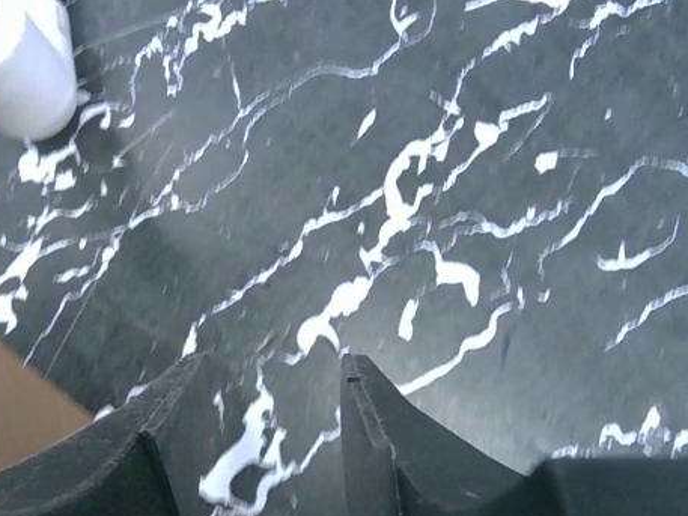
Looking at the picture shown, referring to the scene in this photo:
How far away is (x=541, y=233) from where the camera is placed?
0.675 ft

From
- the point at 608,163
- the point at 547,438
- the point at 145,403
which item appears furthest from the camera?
the point at 608,163

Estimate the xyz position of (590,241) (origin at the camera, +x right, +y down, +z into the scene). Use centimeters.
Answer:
(7.5, -0.5, 20.4)

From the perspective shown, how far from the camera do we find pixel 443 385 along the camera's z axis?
0.193 meters

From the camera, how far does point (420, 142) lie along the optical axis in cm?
22.0

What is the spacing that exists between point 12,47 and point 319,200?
0.337 feet

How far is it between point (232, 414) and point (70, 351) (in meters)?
0.059

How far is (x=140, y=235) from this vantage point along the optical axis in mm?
217

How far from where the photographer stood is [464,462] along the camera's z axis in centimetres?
8.3

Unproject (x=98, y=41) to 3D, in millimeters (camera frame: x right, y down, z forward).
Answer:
(-93, -82, 245)

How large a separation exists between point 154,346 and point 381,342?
7.2cm

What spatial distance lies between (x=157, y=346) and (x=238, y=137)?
0.077m

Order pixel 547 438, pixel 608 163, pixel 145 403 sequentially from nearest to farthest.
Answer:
1. pixel 145 403
2. pixel 547 438
3. pixel 608 163

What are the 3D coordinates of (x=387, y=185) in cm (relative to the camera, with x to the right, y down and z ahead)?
(1.4, -2.3, 21.6)

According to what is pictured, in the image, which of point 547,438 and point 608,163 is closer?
point 547,438

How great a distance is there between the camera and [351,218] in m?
0.213

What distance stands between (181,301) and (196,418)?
7.6cm

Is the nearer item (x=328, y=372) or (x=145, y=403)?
(x=145, y=403)

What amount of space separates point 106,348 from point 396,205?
0.343ft

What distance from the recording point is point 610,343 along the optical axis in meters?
0.193

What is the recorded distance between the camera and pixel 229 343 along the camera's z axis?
202 mm

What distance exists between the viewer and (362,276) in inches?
8.12

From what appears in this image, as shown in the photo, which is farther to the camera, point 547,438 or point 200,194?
point 200,194
